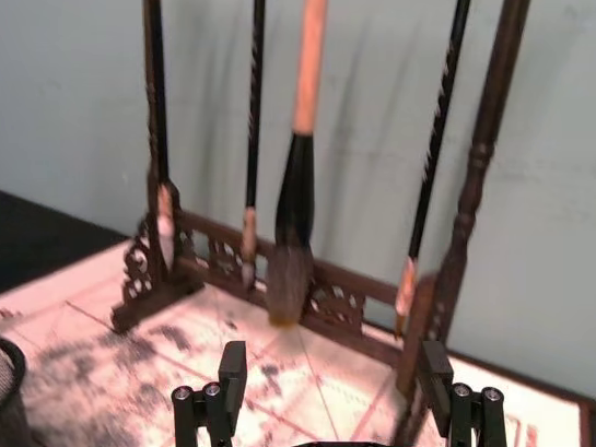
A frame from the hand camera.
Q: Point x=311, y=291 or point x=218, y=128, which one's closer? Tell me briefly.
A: Pretty sure it's point x=311, y=291.
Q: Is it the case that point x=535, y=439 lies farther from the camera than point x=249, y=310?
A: no
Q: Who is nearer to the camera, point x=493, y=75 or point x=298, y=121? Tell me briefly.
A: Point x=493, y=75 is nearer.
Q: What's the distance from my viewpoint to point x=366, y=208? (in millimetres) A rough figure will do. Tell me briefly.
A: Its depth is about 400 mm.
